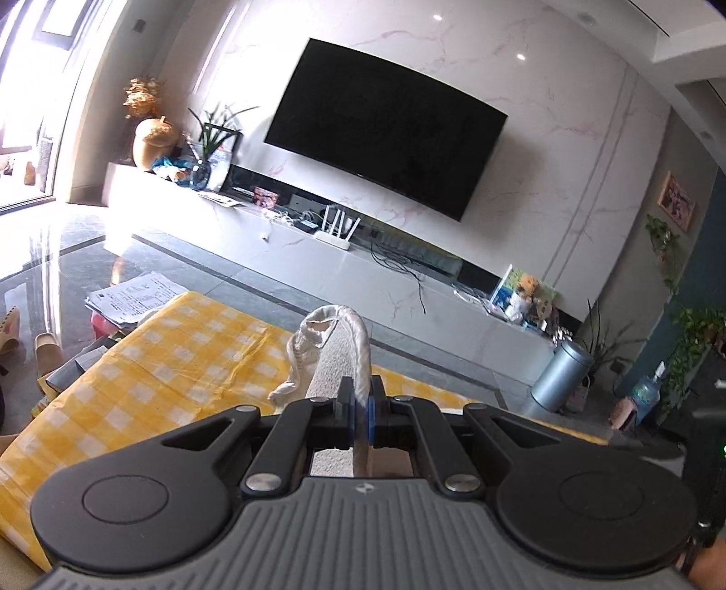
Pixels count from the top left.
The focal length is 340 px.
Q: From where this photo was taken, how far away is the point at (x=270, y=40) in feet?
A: Approx. 5.1ft.
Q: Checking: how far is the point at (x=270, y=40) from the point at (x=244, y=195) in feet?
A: Approx. 3.4ft.
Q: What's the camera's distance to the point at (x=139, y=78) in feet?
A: Approx. 4.7ft.
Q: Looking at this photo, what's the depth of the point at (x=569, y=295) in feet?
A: Approx. 6.5ft.
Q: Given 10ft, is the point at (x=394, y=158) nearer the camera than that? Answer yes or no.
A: Yes.
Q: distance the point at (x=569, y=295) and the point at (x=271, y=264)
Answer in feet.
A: Approx. 6.2ft.
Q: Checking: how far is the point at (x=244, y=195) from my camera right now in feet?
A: Approx. 6.3ft.
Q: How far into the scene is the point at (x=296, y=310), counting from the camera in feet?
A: Approx. 5.4ft.
